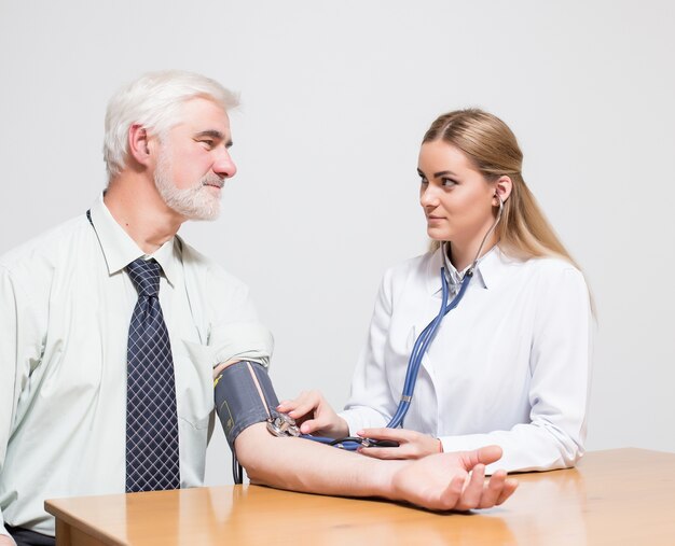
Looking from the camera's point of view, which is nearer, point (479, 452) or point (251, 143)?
point (479, 452)

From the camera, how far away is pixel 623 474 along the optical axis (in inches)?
80.4

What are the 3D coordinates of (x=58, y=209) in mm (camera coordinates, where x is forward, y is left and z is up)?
(3447, 966, 220)

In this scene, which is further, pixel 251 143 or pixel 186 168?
pixel 251 143

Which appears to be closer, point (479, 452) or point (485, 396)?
point (479, 452)

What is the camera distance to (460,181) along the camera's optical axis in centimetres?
254

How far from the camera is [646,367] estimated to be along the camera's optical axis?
14.3 feet

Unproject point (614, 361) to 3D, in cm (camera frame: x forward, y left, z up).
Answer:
(432, -120, -38)

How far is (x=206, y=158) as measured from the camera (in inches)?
91.9

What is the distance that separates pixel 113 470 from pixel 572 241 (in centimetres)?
265

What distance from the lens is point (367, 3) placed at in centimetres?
398

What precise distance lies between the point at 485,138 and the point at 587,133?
1876 mm

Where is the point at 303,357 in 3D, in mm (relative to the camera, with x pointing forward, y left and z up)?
(3830, 131, -324)

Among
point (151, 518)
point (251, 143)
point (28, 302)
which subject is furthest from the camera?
point (251, 143)

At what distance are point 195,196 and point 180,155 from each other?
4.0 inches

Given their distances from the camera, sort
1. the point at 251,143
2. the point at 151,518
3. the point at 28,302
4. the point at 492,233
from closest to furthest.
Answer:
the point at 151,518 < the point at 28,302 < the point at 492,233 < the point at 251,143

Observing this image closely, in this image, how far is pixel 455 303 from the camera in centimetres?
253

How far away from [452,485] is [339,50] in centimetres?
266

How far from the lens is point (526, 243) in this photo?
2.54 metres

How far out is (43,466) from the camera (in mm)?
2080

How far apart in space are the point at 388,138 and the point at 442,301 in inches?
61.3

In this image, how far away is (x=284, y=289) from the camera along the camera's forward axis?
381cm

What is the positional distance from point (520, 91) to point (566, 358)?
2.20 metres
